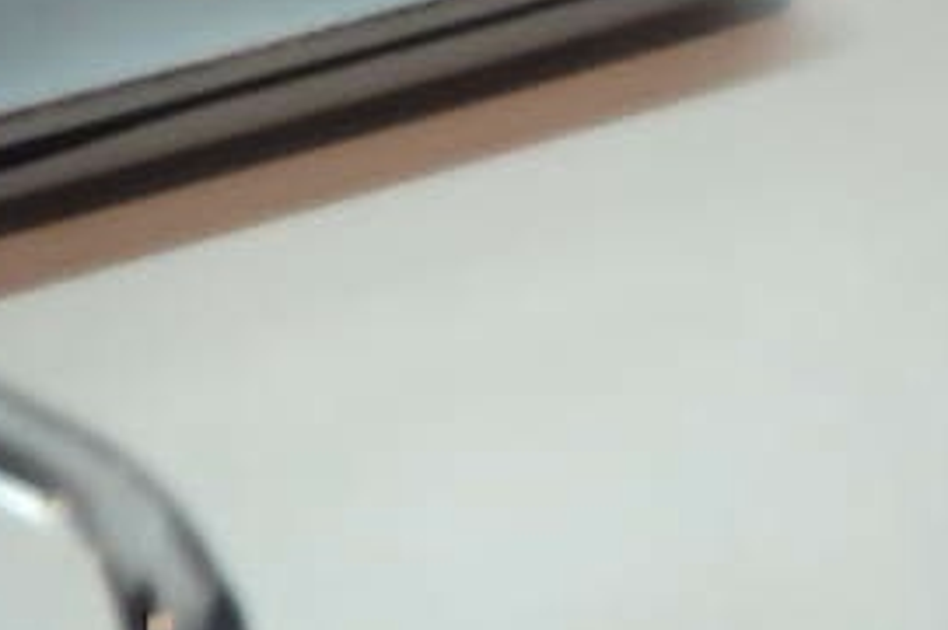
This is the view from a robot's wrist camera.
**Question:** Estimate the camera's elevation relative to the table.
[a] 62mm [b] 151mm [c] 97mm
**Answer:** [b]

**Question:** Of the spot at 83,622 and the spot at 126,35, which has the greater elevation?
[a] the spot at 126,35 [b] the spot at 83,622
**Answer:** [a]

